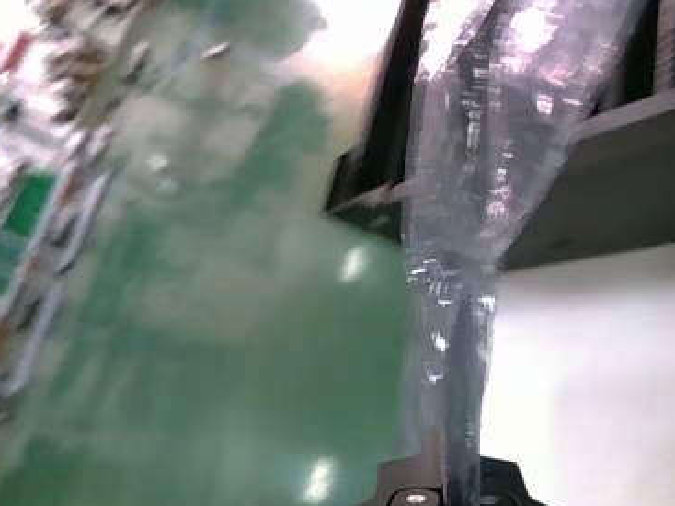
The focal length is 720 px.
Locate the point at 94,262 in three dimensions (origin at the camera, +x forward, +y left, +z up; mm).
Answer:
(5823, 1854, -56)

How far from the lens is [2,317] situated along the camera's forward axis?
6.12 meters

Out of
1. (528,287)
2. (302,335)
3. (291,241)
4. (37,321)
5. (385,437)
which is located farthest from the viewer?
(37,321)

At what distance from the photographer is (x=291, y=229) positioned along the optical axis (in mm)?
3032

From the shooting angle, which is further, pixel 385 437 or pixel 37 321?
pixel 37 321

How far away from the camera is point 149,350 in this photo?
12.758 feet

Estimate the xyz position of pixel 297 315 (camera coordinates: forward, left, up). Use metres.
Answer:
(2.682, 0.139, -0.221)

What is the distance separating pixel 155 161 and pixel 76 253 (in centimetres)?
139.5

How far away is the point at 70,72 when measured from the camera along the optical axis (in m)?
4.62

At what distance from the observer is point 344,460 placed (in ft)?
6.85

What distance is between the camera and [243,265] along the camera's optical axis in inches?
129.85

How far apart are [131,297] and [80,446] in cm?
88.7

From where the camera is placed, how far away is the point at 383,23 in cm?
308.3

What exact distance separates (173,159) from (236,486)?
3.02m

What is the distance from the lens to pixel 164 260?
4.32m

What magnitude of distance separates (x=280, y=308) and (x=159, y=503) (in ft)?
3.07

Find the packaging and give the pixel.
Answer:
(523, 61)

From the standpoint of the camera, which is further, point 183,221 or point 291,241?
point 183,221
